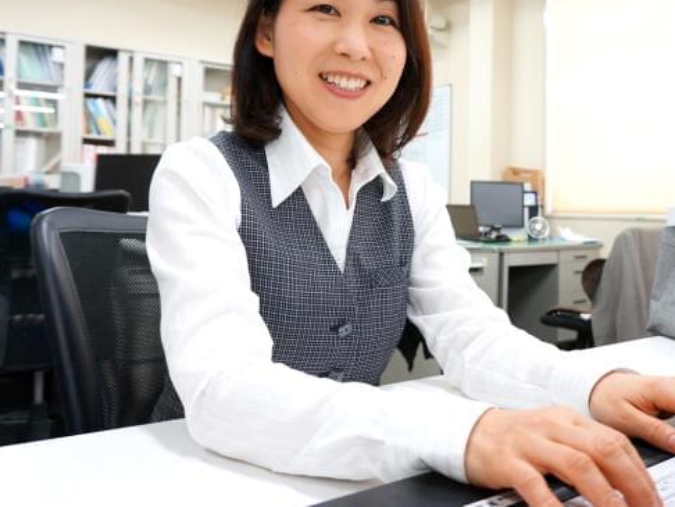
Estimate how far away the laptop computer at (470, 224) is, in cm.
405.5
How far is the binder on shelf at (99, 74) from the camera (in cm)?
557.8
